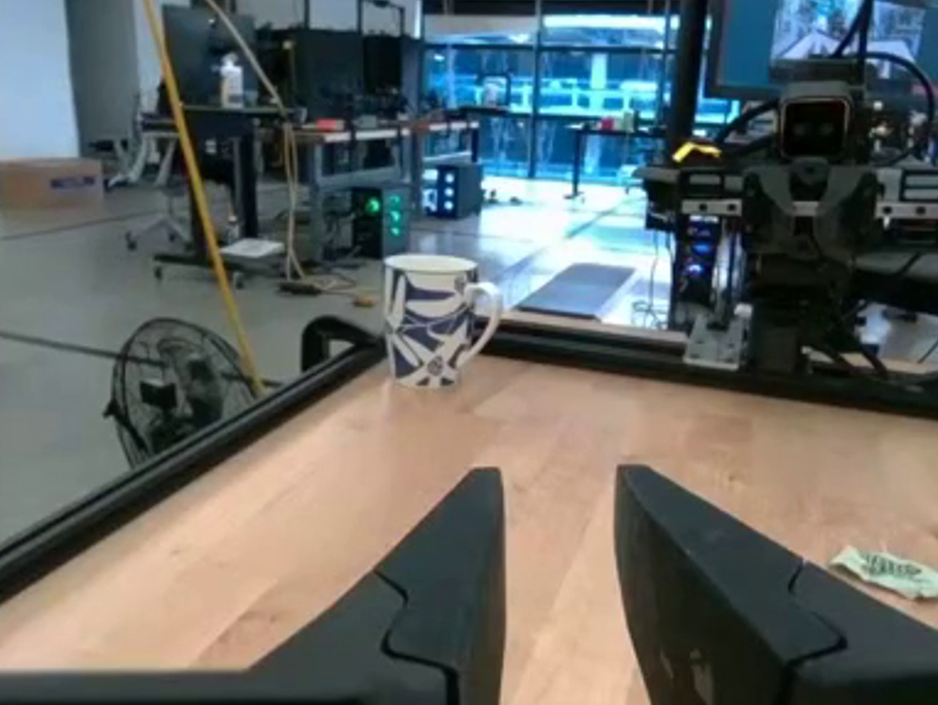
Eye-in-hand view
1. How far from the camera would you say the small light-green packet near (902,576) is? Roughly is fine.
435 mm
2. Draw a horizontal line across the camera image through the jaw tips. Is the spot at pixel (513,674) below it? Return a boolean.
True
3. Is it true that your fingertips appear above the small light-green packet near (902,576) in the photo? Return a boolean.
True
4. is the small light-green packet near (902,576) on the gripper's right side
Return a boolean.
True
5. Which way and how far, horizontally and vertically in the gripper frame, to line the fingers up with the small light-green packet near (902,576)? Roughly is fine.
Right 221 mm, down 209 mm
